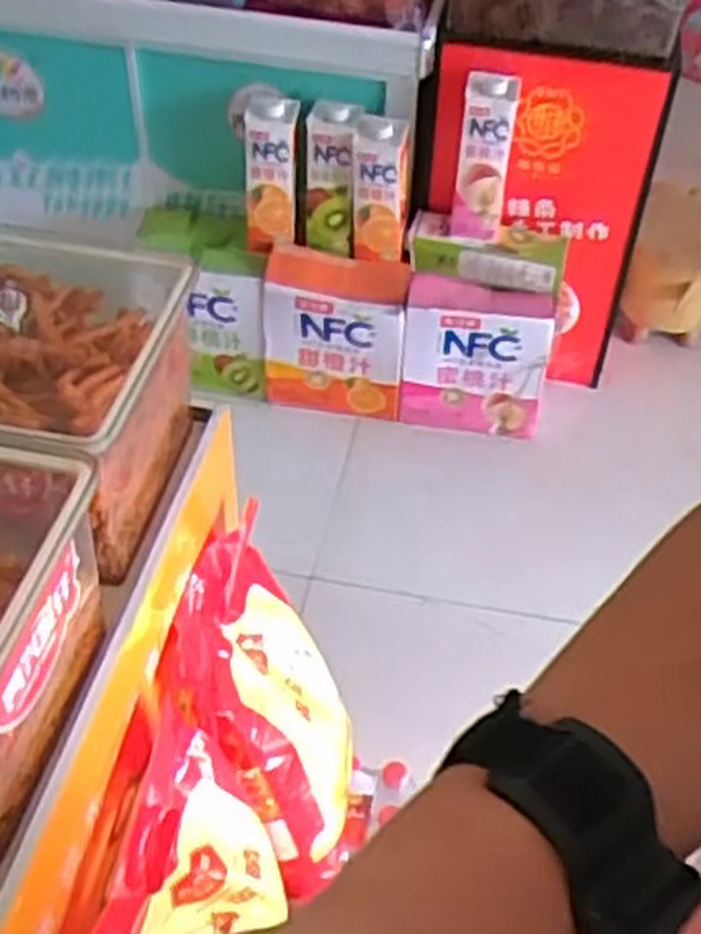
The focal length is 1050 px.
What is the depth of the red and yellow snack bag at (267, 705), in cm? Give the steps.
Edge pixels: (195, 560), (337, 870)
Actual size: about 36.7 cm
Size in the image = sqrt((337 - 195)^2 + (870 - 560)^2) = 341 px
Depth = focal length * actual size / size in the image = 1050 * 36.7 / 341 = 113.0 cm
